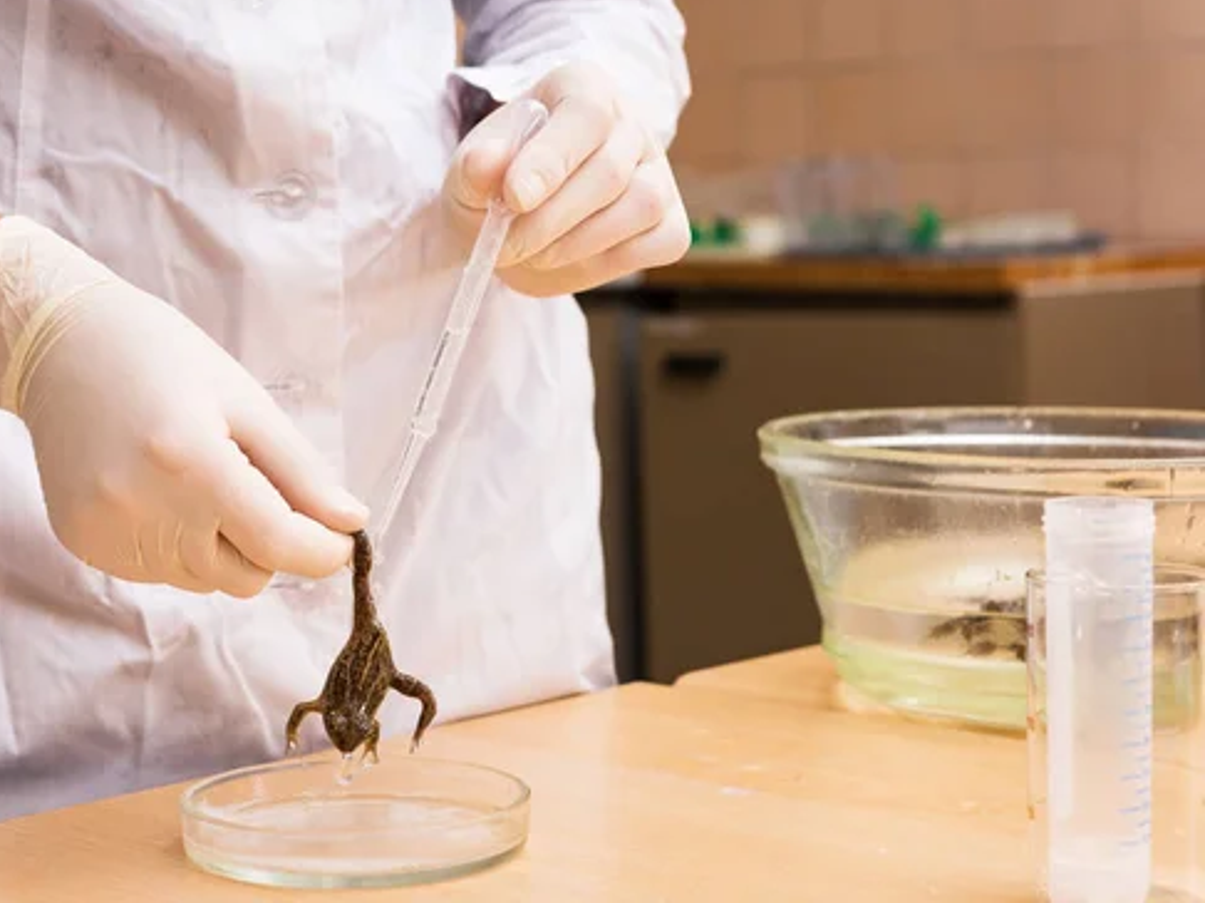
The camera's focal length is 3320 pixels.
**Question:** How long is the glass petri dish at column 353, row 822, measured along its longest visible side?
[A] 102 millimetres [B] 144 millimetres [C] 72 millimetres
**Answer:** [A]

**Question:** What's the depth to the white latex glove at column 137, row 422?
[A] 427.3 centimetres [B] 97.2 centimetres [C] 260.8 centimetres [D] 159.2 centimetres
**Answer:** [B]

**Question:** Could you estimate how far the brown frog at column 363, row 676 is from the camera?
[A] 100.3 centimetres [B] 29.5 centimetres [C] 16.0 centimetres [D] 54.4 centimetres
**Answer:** [A]

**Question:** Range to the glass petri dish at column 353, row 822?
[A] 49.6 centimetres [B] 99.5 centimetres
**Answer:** [B]

